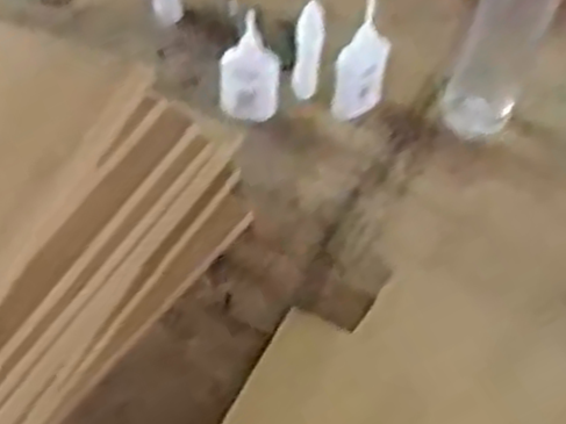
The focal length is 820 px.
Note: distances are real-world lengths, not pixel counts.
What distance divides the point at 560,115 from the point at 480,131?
0.230 feet

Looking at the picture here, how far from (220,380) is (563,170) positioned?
1.050 feet

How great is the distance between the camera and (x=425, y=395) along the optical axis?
20.76 inches

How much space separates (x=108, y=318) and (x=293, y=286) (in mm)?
139

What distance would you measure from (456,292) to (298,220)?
12.8 centimetres

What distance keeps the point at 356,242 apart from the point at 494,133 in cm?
15.8

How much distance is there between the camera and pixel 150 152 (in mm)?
561

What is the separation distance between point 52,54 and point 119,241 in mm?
201

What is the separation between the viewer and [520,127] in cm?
69.1

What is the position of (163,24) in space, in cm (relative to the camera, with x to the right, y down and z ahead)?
(-11.2, -17.5, 76.8)

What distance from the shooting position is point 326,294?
23.14 inches

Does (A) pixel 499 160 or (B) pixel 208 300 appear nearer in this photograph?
(B) pixel 208 300

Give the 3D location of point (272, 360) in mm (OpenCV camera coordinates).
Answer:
(-7, 95, 522)

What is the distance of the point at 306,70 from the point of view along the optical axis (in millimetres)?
712

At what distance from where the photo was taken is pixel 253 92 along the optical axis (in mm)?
688

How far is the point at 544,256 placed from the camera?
622mm

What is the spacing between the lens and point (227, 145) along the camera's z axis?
610 millimetres

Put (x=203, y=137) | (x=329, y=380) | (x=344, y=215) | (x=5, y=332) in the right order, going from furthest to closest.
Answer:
(x=344, y=215) → (x=203, y=137) → (x=329, y=380) → (x=5, y=332)

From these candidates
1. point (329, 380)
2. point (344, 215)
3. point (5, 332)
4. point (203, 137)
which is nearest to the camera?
point (5, 332)

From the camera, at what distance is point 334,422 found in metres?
0.501

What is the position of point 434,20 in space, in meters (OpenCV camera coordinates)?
(0.140, -0.180, 0.806)

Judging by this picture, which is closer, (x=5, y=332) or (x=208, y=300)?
(x=5, y=332)

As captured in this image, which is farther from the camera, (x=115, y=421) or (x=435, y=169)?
(x=435, y=169)
